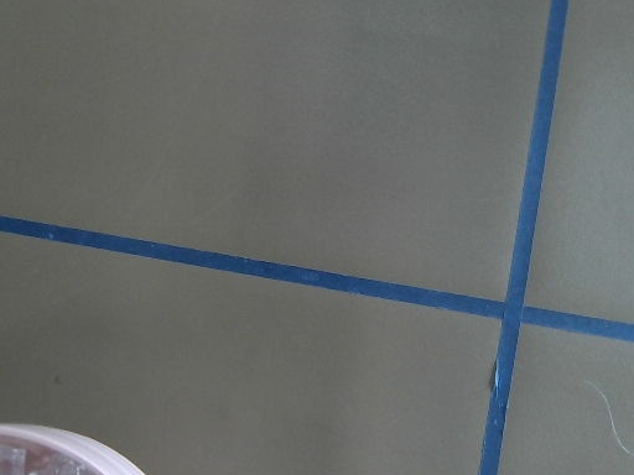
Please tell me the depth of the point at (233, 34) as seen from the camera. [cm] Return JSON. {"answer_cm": 36.9}
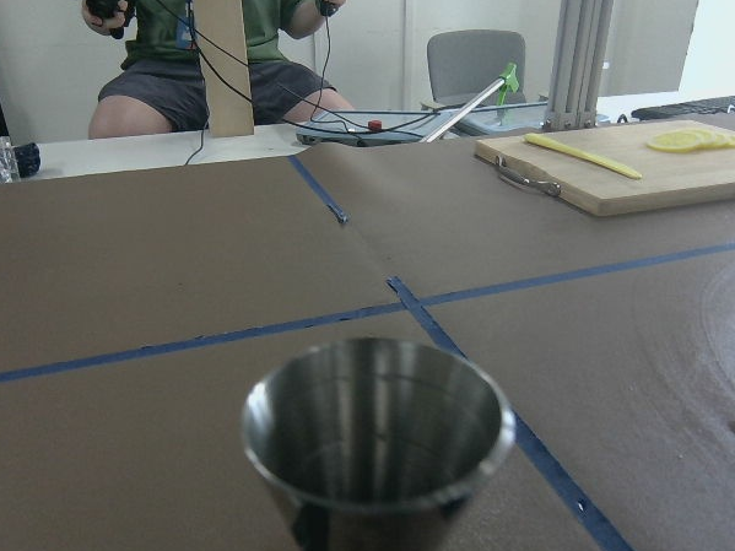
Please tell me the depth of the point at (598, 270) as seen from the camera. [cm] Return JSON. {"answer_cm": 41.3}
